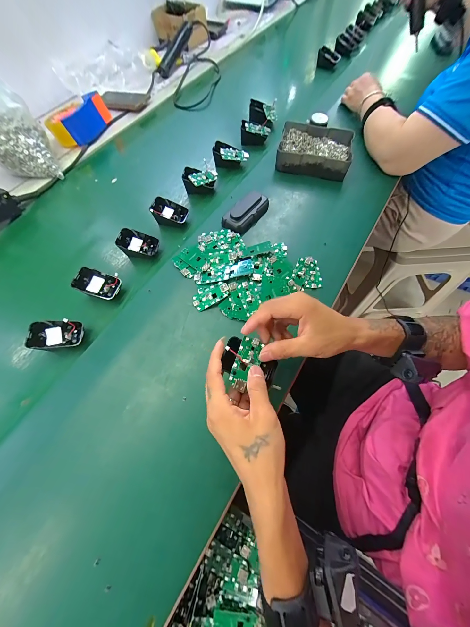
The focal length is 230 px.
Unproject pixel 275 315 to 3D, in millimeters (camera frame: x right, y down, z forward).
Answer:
(47, 2, 263)

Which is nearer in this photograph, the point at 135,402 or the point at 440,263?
the point at 135,402

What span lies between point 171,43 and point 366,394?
4.269 ft

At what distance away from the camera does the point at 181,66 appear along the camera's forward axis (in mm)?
811

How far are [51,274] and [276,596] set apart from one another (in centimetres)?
74.7

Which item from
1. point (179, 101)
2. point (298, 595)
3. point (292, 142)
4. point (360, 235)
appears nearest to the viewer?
point (298, 595)

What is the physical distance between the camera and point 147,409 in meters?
0.337

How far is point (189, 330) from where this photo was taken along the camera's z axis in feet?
1.250

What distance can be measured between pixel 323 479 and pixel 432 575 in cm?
19.3

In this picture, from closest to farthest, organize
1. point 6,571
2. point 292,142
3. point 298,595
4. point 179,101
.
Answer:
point 298,595, point 6,571, point 292,142, point 179,101

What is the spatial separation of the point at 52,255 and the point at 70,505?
576 millimetres

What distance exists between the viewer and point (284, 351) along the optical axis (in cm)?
26.9

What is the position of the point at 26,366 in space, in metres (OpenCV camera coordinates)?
(-0.329, 0.083, 0.384)

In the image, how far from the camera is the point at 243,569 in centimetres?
33.3

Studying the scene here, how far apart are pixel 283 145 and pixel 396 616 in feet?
2.808

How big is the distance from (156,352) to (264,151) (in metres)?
0.567

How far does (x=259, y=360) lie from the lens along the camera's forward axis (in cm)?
27.8

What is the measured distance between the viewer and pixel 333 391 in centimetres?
50.6

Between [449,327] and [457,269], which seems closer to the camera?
[449,327]

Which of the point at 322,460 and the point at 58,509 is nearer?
the point at 58,509

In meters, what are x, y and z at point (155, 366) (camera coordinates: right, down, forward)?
(-0.118, 0.081, 0.359)

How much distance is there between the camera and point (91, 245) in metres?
0.690

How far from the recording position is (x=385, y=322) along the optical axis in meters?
0.299
